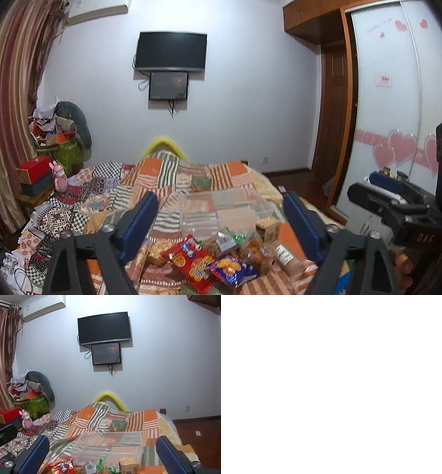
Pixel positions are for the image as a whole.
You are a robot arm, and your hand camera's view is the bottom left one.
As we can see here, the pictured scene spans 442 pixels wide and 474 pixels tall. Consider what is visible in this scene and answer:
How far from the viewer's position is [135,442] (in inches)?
20.39

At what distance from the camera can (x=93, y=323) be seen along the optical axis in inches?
66.73

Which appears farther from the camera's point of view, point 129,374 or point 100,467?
point 129,374

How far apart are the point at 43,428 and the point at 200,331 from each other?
2.478 metres

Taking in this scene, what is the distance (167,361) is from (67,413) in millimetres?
1485

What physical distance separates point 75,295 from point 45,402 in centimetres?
185.4

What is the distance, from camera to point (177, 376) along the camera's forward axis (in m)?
1.723

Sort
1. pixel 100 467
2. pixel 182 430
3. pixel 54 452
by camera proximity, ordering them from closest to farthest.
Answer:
pixel 100 467 < pixel 54 452 < pixel 182 430

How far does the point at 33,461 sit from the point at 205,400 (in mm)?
2313

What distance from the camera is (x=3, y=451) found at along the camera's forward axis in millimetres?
645

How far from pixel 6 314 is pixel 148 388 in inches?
109.39

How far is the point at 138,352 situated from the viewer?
1.748 m

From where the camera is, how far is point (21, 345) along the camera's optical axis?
76.12 inches

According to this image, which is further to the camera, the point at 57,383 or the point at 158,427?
the point at 57,383

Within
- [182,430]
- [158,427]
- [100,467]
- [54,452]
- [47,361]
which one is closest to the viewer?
[100,467]

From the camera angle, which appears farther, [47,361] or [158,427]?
[47,361]

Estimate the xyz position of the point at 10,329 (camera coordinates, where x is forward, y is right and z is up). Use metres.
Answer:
(1.685, -1.756, 1.083)

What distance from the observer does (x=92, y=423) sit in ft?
2.909

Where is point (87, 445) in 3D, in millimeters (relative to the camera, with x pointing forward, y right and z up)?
(542, -103, -276)

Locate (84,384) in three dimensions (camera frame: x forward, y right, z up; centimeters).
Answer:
(190.1, -37.6, 0.2)

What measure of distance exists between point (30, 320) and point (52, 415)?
184.7cm

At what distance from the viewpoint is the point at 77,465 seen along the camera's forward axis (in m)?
0.401

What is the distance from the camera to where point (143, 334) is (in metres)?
1.704
